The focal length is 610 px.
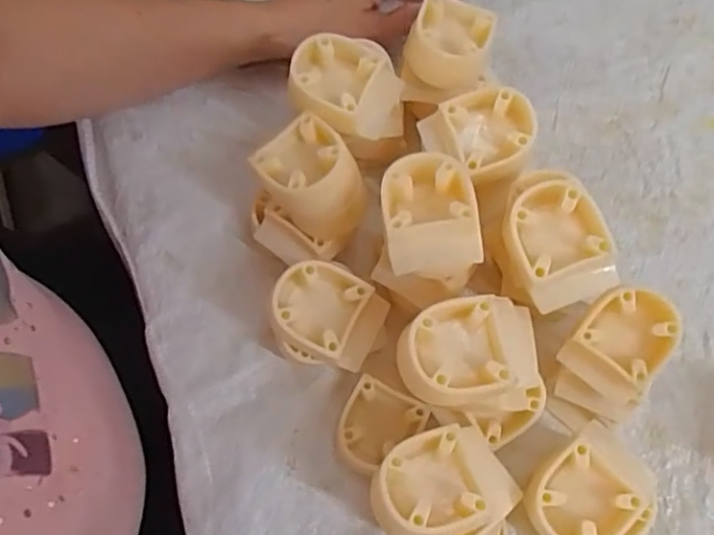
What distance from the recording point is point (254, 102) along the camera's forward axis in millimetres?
431

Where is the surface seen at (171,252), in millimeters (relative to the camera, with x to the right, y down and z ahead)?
(-118, -9, 399)

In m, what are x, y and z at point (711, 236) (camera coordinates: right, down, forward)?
(0.236, -0.021, 0.396)

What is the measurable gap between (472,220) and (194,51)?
21.5cm

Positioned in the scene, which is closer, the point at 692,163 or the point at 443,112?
the point at 443,112

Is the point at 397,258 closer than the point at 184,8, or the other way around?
the point at 397,258

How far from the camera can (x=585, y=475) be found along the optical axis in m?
0.311

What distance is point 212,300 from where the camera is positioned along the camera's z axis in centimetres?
39.1

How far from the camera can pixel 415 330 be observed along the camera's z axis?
0.946ft

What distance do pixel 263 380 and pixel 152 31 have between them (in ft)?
0.726

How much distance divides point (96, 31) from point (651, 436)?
408mm

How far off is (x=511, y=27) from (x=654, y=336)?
0.816 feet

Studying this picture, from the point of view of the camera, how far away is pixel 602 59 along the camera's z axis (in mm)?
438

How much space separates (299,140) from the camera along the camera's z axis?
0.347 metres

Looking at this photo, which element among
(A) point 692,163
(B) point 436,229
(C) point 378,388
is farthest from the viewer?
(A) point 692,163

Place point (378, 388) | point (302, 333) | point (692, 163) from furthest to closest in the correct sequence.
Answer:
1. point (692, 163)
2. point (378, 388)
3. point (302, 333)

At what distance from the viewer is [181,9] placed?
38.5 cm

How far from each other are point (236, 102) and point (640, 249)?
0.289 metres

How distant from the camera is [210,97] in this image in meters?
0.429

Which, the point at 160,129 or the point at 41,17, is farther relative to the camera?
the point at 160,129

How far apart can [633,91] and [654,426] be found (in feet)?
0.768

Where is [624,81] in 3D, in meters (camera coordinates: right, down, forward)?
(0.193, -0.135, 0.435)

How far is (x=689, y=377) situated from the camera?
1.208 ft
